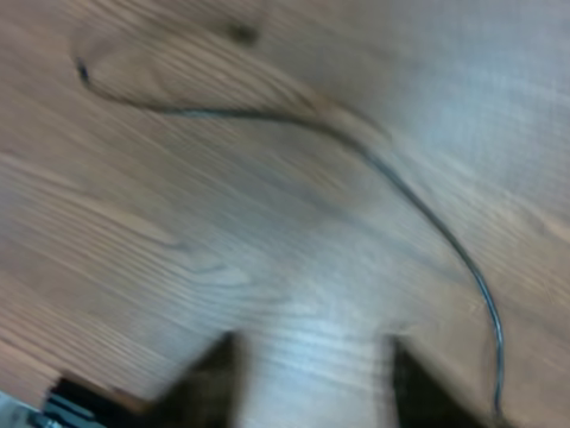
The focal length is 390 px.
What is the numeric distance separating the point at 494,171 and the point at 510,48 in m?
0.09

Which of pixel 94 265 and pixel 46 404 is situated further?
pixel 46 404

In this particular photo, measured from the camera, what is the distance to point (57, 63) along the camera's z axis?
315 millimetres

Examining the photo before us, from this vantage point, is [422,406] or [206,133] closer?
[422,406]

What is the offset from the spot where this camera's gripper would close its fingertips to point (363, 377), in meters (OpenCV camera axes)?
(0.065, 0.114, 0.249)

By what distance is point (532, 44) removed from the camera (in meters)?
0.24

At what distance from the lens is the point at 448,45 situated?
10.04 inches

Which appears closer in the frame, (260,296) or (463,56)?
(463,56)

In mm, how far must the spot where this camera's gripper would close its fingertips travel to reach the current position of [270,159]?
222

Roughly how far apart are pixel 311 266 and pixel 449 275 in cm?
11.2

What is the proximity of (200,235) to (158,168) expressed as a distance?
0.213 ft

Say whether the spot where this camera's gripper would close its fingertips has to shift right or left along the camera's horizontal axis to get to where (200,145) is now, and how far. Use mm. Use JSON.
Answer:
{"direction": "left", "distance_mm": 73}

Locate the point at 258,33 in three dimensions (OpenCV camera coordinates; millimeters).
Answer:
(-19, -129, 278)

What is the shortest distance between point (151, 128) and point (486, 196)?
265 mm

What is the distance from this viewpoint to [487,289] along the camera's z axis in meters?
0.30

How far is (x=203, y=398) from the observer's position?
0.210 ft

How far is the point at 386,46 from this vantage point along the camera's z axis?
263 millimetres

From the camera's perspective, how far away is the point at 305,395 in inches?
14.22

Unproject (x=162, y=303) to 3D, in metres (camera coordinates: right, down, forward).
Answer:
(-0.111, 0.082, 0.362)

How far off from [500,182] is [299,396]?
0.26 m

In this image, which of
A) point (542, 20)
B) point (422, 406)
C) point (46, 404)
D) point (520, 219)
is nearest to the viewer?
point (422, 406)

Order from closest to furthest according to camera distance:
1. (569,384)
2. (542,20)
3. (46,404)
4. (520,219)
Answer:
(542,20), (520,219), (569,384), (46,404)

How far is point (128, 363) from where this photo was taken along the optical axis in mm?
390

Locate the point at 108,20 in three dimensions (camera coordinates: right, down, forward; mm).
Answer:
(-131, -144, 297)

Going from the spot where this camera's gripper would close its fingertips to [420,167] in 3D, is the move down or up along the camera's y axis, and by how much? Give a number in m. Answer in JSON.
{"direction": "up", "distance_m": 0.069}

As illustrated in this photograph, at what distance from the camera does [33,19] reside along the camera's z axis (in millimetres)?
309

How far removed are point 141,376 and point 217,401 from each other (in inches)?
14.45
